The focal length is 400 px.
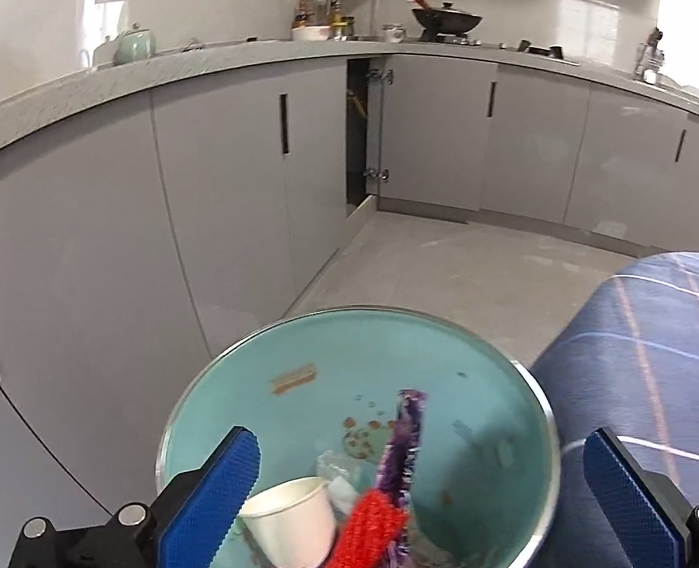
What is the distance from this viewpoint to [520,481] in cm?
20.4

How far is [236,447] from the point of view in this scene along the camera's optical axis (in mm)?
99

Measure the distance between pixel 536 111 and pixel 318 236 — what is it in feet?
3.226

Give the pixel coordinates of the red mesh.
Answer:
(358,557)

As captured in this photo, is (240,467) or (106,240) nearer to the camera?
(240,467)

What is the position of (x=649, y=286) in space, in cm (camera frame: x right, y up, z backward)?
(25.2, 0.3, -27.4)

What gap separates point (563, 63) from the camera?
1219 mm

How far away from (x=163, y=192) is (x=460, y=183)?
1.338 metres

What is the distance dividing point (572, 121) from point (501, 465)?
154.5 centimetres

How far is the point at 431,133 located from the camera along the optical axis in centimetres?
158.4

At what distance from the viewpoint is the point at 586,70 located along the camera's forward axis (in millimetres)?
1193

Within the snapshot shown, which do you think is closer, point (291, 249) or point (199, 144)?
point (199, 144)

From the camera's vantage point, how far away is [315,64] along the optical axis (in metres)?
0.967

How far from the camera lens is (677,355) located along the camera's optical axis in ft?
0.676

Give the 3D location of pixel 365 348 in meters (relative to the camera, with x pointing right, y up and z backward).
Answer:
(0.012, -0.049, -0.303)

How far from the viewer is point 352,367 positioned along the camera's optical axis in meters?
0.314

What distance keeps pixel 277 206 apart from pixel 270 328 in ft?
2.476

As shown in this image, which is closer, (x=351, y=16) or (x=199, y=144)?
(x=199, y=144)
